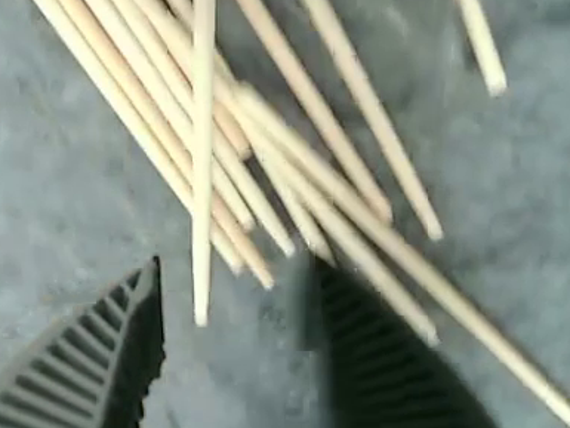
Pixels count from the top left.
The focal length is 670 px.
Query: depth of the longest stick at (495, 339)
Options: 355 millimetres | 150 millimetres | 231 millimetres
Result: 231 millimetres
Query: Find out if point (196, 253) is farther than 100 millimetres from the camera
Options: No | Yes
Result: Yes
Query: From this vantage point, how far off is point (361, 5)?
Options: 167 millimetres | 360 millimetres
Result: 167 millimetres
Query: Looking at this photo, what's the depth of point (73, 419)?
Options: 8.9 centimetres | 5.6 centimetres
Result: 8.9 centimetres
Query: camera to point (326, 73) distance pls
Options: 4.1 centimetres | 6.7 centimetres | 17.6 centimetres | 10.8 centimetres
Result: 17.6 centimetres
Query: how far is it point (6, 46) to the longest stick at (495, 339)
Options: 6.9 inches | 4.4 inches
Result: 6.9 inches
